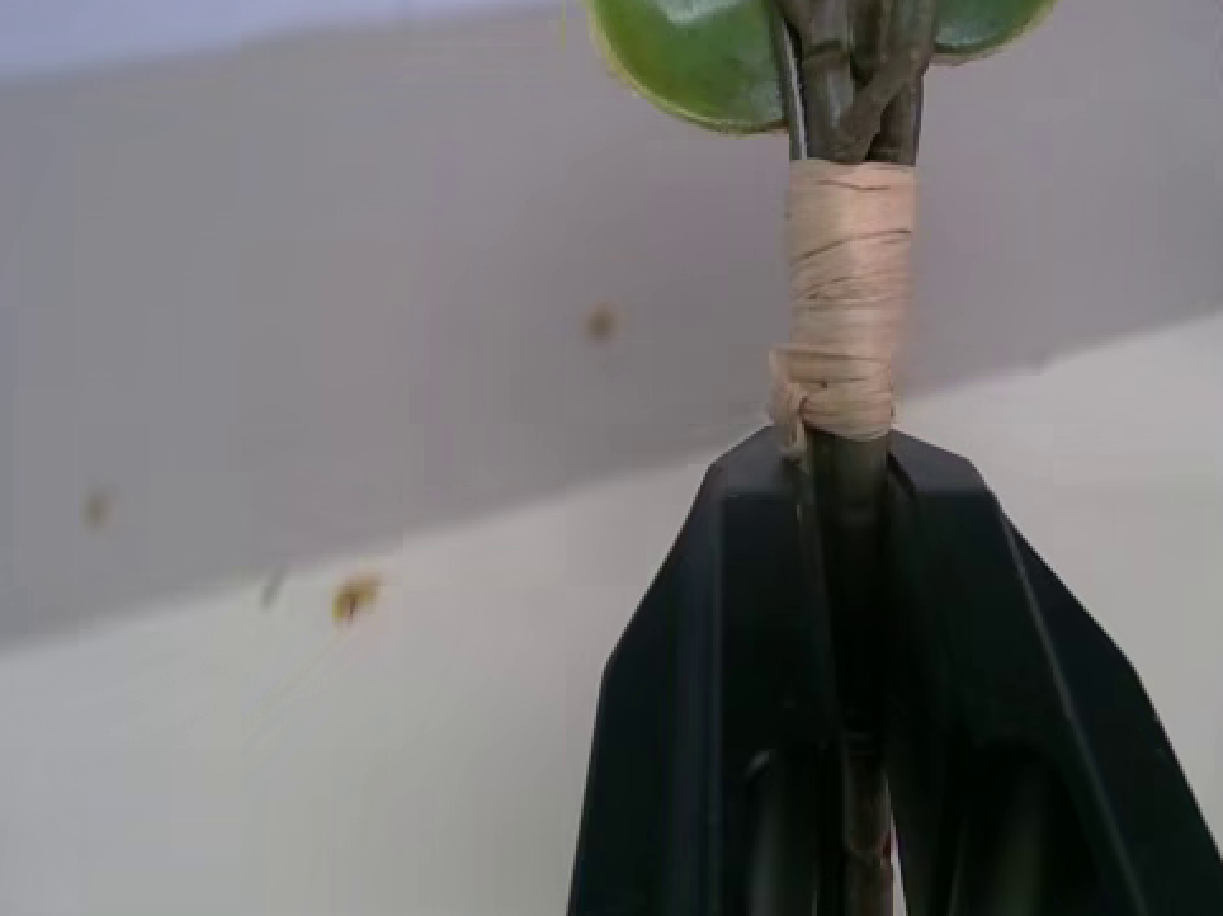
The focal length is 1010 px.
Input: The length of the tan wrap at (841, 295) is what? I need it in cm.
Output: 2.3 centimetres, roughly.
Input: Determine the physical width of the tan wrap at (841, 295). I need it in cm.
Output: It's about 1.0 centimetres across.
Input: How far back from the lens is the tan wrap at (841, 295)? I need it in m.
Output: Around 0.085 metres.
